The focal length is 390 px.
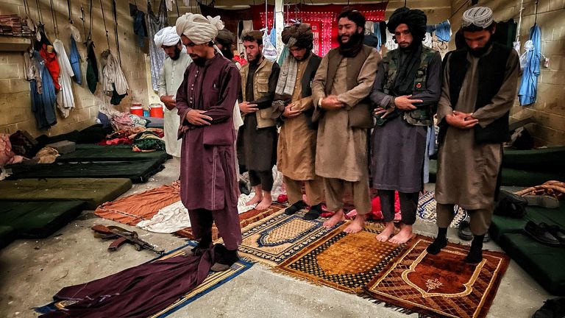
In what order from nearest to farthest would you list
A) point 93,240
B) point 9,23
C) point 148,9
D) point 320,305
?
point 320,305
point 93,240
point 9,23
point 148,9

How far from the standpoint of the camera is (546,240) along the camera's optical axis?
9.14 ft

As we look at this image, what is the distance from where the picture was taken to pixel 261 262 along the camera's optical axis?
284 cm

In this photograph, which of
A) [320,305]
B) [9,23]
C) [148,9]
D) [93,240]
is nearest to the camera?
[320,305]

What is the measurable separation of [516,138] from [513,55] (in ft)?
11.8

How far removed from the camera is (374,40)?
4457 mm

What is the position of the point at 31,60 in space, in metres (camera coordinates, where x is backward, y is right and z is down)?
(-6.11, -3.93, -1.54)

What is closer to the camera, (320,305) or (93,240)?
(320,305)

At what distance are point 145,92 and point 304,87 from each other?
7.90 meters

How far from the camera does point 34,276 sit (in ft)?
9.05

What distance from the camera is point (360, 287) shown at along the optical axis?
250 centimetres

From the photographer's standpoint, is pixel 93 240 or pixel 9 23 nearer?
pixel 93 240

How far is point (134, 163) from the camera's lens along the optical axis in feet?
18.1

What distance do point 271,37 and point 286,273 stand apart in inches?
209

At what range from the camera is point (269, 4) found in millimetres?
9039

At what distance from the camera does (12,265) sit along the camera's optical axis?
9.62 feet

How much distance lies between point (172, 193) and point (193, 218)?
1880mm

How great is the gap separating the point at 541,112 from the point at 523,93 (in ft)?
1.25

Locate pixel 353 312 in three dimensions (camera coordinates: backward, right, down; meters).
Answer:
(-2.26, 0.41, 0.89)

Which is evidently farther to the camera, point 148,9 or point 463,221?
point 148,9

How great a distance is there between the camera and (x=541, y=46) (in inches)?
221

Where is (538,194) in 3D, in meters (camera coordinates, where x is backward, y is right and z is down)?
(-3.77, 2.47, 0.34)

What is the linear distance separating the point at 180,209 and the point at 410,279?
2.35 metres
